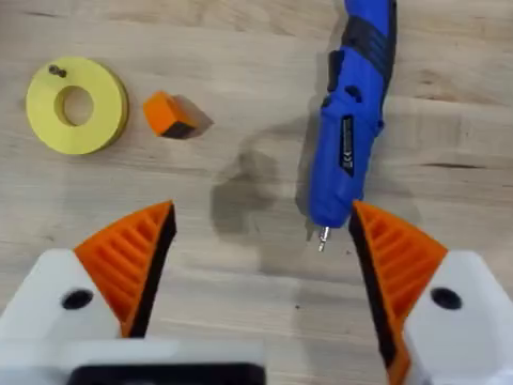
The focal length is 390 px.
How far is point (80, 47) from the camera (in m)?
0.369
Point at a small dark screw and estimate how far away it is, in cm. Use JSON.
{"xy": [55, 70], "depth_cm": 35.2}
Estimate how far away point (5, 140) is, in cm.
37.9
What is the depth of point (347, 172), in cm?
32.9
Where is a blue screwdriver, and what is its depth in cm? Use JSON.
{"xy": [360, 63], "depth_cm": 32.8}
